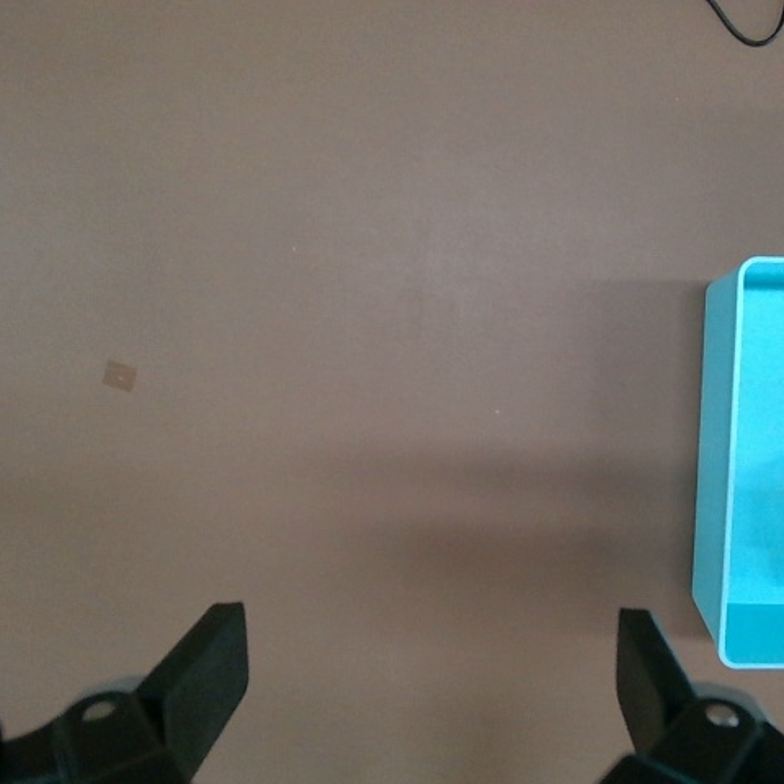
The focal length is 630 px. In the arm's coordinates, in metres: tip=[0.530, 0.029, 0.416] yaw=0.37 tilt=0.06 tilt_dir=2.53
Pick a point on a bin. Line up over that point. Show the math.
Bin: pixel (712, 490)
Where the gripper would land: (478, 429)
Offset right in the picture ≈ 0.198 m
Offset up in the picture ≈ -0.048 m
Picture right, in the arm's axes = (cos(yaw), sin(yaw)) = (cos(0.37), sin(0.37)) = (0.932, 0.362)
Picture up, in the arm's axes = (-sin(yaw), cos(yaw)) = (-0.362, 0.932)
Move = offset right * picture right + offset up * picture up = 0.198 * (0.932, 0.362) + (-0.048) * (-0.362, 0.932) = (0.202, 0.027) m
New position = tip + move = (0.530, 0.029) + (0.202, 0.027) = (0.732, 0.056) m
Distance to move = sqrt(0.202^2 + 0.027^2) = 0.204 m
Lined up before moving (within 0.02 m)? 0.204 >= 0.02, so no
